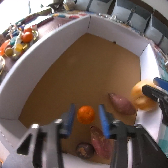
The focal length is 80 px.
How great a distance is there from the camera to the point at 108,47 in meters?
0.295

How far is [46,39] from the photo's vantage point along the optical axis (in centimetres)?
14.6

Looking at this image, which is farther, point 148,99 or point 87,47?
point 87,47

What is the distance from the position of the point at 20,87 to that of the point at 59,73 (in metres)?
0.114

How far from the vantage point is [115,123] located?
69 millimetres

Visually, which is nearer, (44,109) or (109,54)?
(44,109)

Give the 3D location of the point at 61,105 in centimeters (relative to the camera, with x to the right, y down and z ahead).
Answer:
(-5.3, 4.9, 17.7)

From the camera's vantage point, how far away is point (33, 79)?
0.167m

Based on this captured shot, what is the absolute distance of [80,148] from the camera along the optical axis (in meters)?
0.121

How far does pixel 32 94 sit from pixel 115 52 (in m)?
0.327

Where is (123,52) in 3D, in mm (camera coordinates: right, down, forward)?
(167, -135, 295)

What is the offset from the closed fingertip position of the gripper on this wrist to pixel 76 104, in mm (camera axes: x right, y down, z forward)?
(-21, 10, 52)

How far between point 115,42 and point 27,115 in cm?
42.6

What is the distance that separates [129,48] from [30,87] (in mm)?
410

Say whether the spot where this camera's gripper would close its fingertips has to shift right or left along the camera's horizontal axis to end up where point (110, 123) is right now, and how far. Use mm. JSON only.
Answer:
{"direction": "right", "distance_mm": 23}

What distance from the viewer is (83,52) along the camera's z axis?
0.855ft

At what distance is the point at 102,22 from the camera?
0.867 ft

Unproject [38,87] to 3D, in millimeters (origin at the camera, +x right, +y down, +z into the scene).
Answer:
(-122, 8, 187)

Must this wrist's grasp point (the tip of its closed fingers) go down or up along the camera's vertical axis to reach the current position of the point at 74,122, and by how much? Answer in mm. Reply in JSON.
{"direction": "down", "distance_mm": 49}

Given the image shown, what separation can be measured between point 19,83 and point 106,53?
28.7 cm

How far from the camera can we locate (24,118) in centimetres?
14.6

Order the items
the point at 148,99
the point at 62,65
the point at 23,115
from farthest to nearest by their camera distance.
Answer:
1. the point at 62,65
2. the point at 23,115
3. the point at 148,99

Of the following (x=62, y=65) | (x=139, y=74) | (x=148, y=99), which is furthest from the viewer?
(x=139, y=74)

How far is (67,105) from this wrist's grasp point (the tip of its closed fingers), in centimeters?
6.5

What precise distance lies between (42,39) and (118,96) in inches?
8.98

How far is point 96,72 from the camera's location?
0.230 metres

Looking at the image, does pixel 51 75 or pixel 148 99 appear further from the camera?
pixel 51 75
